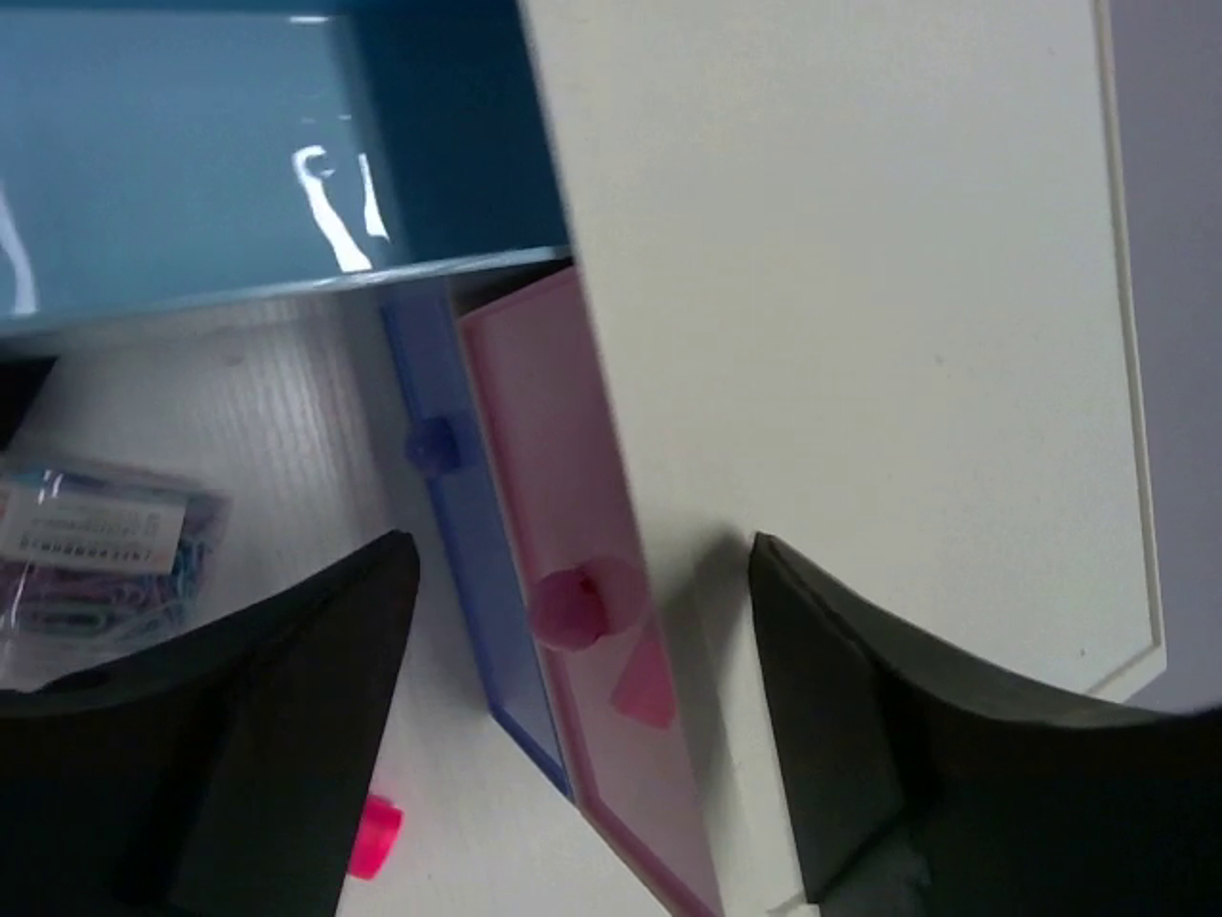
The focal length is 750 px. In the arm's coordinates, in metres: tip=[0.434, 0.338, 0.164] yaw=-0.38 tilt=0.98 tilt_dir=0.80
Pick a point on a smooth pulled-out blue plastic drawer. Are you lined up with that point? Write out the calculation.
Smooth pulled-out blue plastic drawer: pixel (447, 444)
Going straight down, the gripper lands at: (401, 510)
Gap right in the picture ~ 0.005 m
Gap up in the picture ~ 0.025 m
Picture right, in the arm's axes = (cos(yaw), sin(yaw)) = (cos(-0.38), sin(-0.38)) = (0.929, -0.371)
Picture up, in the arm's axes = (-sin(yaw), cos(yaw)) = (0.371, 0.929)
Move = gap right * picture right + gap up * picture up = 0.005 * (0.929, -0.371) + 0.025 * (0.371, 0.929) = (0.014, 0.021) m
Target = tip + move = (0.434, 0.338) + (0.014, 0.021) = (0.448, 0.359) m
Distance to move = sqrt(0.014**2 + 0.021**2) = 0.025 m
Lined up (within 0.02 m)? 0.025 >= 0.02, so no
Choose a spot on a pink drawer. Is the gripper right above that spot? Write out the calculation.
Pink drawer: pixel (531, 354)
Going straight down, the gripper lands at: (401, 510)
Gap right in the picture ~ 0.000 m
Gap up in the picture ~ 0.043 m
Picture right, in the arm's axes = (cos(yaw), sin(yaw)) = (cos(-0.38), sin(-0.38)) = (0.929, -0.371)
Picture up, in the arm's axes = (-sin(yaw), cos(yaw)) = (0.371, 0.929)
Move = gap right * picture right + gap up * picture up = 0.000 * (0.929, -0.371) + 0.043 * (0.371, 0.929) = (0.016, 0.040) m
Target = tip + move = (0.434, 0.338) + (0.016, 0.040) = (0.450, 0.378) m
Distance to move = sqrt(0.016**2 + 0.040**2) = 0.043 m
Lined up (within 0.02 m)? 0.043 >= 0.02, so no
